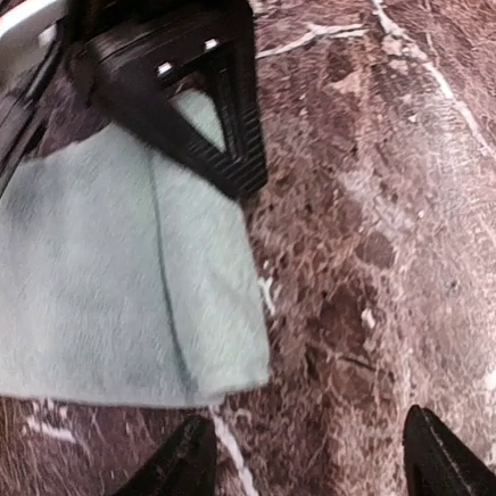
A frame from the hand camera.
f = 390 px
[request] what sideways move puts the gripper in line with the towel at (109, 274)? (Unit: cm) Roughly is fine.
[reply] It comes to 9 centimetres left.
[request] How much more must the gripper move forward for its fingers to be level with the towel at (109, 274)? (Unit: cm) Roughly is fine.
[reply] About 8 centimetres, forward only.
